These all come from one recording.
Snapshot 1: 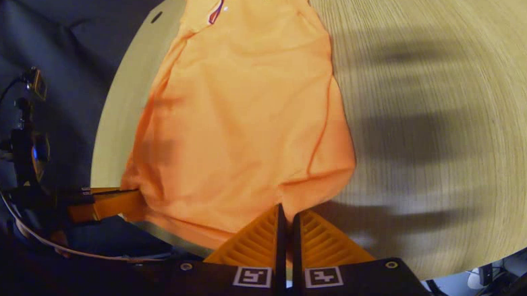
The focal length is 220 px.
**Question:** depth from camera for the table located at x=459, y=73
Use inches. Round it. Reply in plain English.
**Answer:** The table located at x=459, y=73 is at a depth of 4 inches.

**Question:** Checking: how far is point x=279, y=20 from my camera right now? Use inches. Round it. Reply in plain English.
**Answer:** Point x=279, y=20 has a depth from the camera of 8 inches.

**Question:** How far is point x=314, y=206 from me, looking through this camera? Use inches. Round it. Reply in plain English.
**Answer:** From the viewpoint of this photo, point x=314, y=206 is 6 inches away.

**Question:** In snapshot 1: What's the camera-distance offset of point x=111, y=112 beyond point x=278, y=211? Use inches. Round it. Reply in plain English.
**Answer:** The depth gap between point x=278, y=211 and the farther point x=111, y=112 is 12 inches.

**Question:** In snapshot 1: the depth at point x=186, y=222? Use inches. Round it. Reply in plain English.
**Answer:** The range from the camera to point x=186, y=222 is 8 inches.

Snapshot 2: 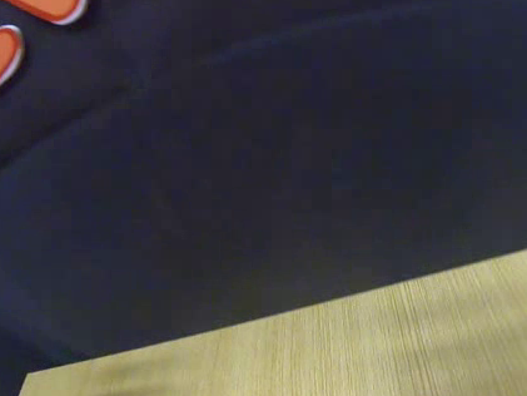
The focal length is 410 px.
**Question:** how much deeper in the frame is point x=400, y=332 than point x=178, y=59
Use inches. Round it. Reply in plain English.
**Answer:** The additional distance from the camera to point x=400, y=332, beyond point x=178, y=59, is 2 inches.

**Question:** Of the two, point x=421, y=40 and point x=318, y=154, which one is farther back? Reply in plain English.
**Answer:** Between point x=421, y=40 and point x=318, y=154, the object deeper in the scene is point x=318, y=154.

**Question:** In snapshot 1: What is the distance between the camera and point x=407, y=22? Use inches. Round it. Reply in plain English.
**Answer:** Along the camera's viewing axis, point x=407, y=22 is 5 inches out.

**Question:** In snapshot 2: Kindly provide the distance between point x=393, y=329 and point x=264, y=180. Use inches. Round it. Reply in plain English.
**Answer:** Going straight from point x=393, y=329 to point x=264, y=180 covers 7 inches.

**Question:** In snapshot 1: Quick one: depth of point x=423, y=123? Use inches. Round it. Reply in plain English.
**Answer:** Point x=423, y=123 appears at a camera distance of 5 inches.

